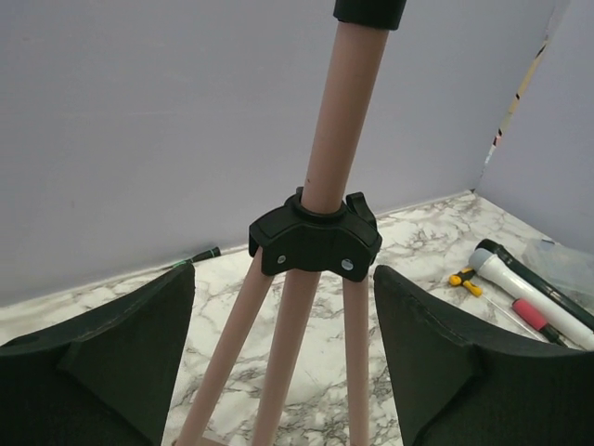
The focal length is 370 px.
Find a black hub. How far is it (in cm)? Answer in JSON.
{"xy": [316, 242], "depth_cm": 16.8}
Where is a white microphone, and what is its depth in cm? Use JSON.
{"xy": [535, 295], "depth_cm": 61.7}
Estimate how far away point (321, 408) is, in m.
0.42
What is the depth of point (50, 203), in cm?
44.0
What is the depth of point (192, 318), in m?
0.50
